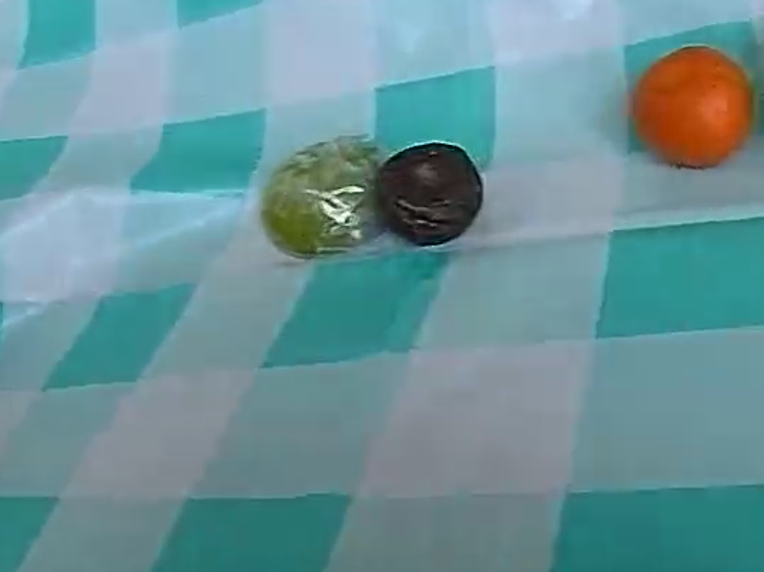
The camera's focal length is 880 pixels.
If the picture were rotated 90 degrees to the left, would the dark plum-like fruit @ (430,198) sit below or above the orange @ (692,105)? below
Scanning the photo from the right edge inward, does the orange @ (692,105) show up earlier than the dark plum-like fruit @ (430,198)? yes
